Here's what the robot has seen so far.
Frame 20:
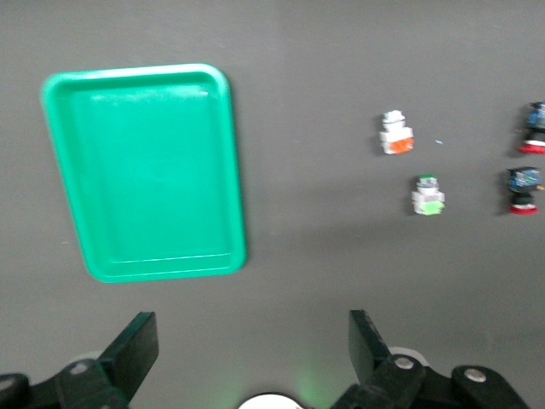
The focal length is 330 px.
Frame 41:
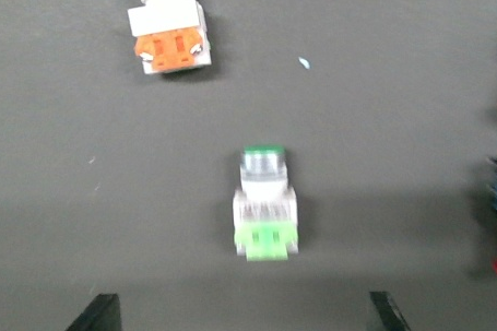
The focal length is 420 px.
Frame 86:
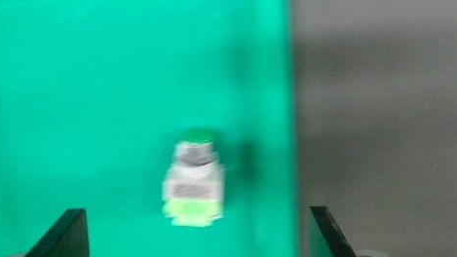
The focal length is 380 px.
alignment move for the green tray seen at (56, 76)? 110 mm left and 62 mm up
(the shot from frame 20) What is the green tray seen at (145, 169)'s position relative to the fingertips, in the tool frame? 200 mm left, 91 mm up and 375 mm forward
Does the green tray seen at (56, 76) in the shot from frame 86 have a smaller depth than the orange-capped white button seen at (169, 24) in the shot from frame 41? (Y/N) N
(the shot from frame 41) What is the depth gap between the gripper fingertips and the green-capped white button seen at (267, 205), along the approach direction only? 80 mm
